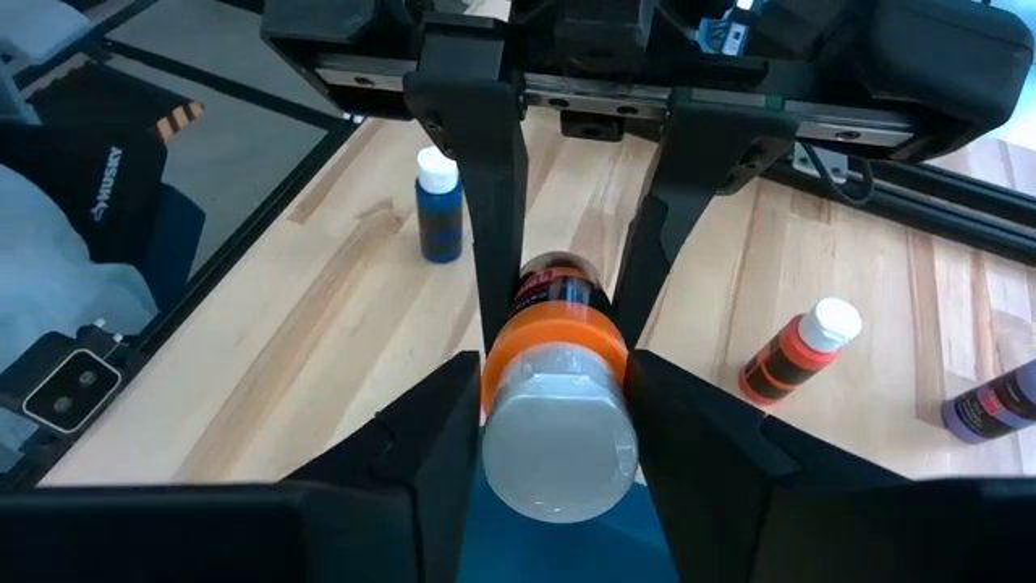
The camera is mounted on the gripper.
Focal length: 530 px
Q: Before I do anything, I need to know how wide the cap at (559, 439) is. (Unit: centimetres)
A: 2.5 cm
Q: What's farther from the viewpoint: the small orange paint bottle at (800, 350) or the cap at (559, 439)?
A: the small orange paint bottle
